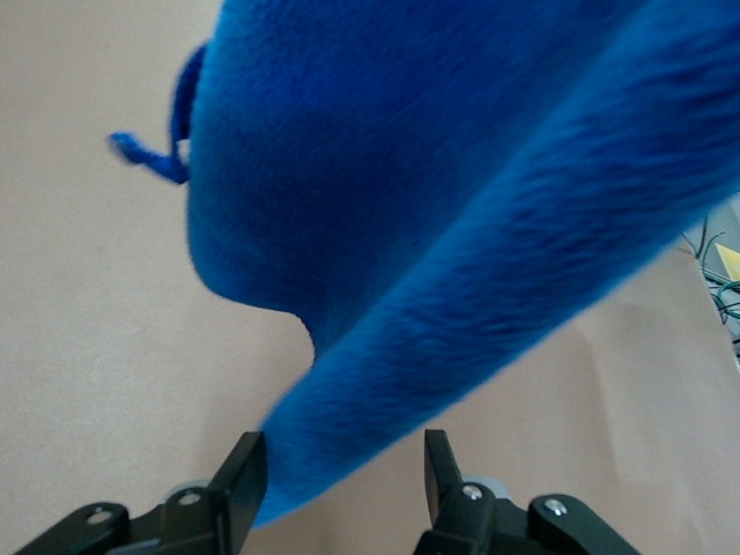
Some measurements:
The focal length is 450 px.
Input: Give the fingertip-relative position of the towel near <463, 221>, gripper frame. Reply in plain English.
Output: 2.9 cm right, 8.1 cm up and 6.2 cm back in the gripper frame.
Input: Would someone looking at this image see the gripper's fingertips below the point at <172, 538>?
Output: No.
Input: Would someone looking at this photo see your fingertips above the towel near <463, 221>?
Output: No.
